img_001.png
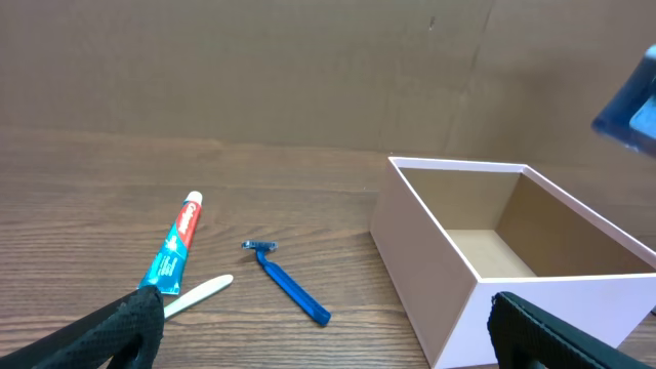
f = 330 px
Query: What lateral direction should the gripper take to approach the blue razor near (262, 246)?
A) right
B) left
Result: B
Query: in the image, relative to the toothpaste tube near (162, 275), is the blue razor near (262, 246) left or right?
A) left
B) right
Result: B
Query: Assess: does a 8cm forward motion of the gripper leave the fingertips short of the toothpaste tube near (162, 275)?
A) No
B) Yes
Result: B
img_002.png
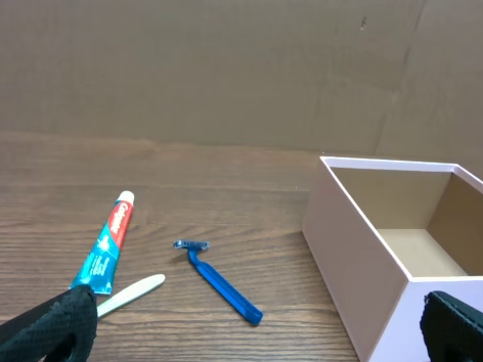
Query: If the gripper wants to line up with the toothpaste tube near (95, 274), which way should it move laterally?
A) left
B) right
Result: A
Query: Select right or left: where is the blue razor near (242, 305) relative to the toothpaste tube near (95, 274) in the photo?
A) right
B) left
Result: A
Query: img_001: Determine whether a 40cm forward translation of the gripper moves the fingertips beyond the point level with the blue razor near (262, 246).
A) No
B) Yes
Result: B
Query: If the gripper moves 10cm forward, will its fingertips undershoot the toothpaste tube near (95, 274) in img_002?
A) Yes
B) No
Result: A
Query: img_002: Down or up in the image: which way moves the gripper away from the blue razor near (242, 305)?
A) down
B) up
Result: B
